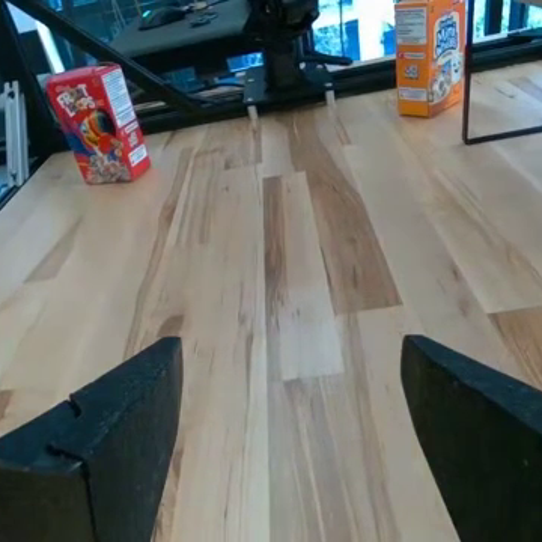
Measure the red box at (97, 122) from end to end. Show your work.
True span ~ 12.5 cm
Endpoints: (80, 68), (116, 180)
Apparent span = sqrt((116 - 80)**2 + (180 - 68)**2) = 118 px
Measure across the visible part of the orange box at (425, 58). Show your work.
True span ~ 7.7 cm
Endpoints: (396, 58), (462, 58)
Apparent span = 462 - 396 = 66 px
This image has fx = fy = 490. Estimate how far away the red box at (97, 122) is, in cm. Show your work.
Distance from the camera = focal length * true span / apparent span = 490 * 12.5 / 118 = 51.9 cm
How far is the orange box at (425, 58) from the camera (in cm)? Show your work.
Distance from the camera = focal length * true span / apparent span = 490 * 7.7 / 66 = 57.2 cm
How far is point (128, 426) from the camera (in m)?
0.073
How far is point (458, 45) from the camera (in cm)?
54.0
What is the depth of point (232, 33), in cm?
97.9
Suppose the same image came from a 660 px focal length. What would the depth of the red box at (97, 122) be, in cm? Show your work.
Distance from the camera = focal length * true span / apparent span = 660 * 12.5 / 118 = 69.9 cm
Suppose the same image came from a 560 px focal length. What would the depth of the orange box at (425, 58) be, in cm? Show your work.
Distance from the camera = focal length * true span / apparent span = 560 * 7.7 / 66 = 65.3 cm
